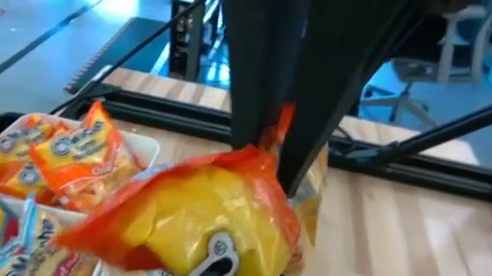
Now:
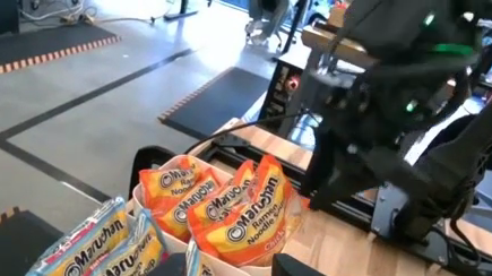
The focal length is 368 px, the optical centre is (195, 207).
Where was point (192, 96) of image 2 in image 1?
[96, 58]
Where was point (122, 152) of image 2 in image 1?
hidden
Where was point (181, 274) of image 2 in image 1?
on the gripper
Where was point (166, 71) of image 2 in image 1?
[64, 36]
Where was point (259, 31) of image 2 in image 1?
out of view
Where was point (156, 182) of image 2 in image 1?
out of view
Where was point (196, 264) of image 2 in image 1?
[33, 220]
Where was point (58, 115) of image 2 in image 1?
out of view
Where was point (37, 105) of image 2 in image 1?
out of view
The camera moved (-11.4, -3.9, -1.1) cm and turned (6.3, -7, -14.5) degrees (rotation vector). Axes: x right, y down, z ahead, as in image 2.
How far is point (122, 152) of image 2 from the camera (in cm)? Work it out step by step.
In image 1: hidden, so can't triangulate
Depth ≈ 216.0 cm
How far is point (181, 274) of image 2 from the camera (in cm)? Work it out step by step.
In image 1: it moves with the camera, so can't triangulate
Depth ≈ 9.1 cm
